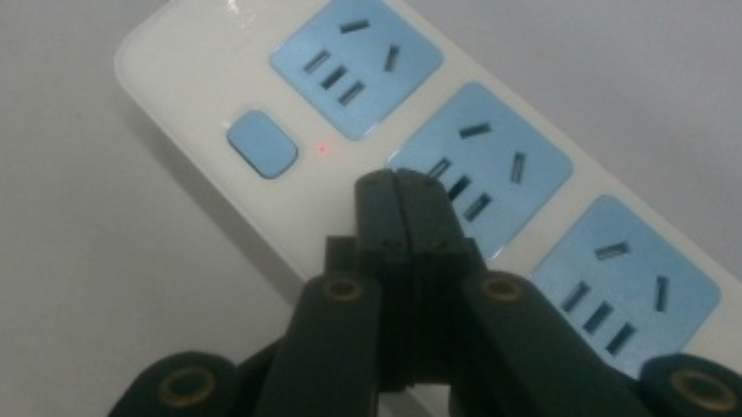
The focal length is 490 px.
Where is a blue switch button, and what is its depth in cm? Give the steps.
Location: (261, 142)
Edge pixels: (238, 120), (285, 168)
Apparent size = sqrt((285 - 238)^2 + (168 - 120)^2) = 67 px
Real size ≈ 1.7 cm
Distance = focal length * real size / apparent size = 490 * 1.7 / 67 = 12.4 cm
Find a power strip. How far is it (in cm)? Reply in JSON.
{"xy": [297, 79], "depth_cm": 12.5}
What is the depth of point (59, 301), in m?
0.140
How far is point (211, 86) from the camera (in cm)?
12.6
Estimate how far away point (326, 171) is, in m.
0.118
